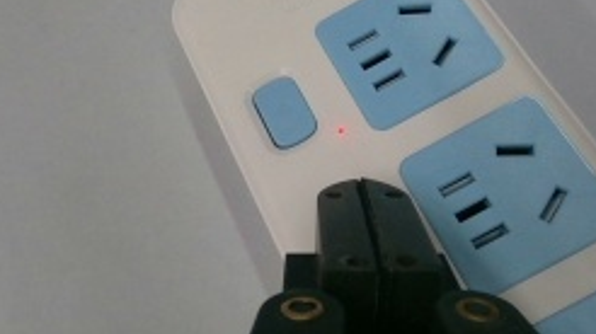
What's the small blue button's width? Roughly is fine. approx. 0.01 meters
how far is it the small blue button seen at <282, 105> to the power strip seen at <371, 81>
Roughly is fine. approx. 0.02 meters
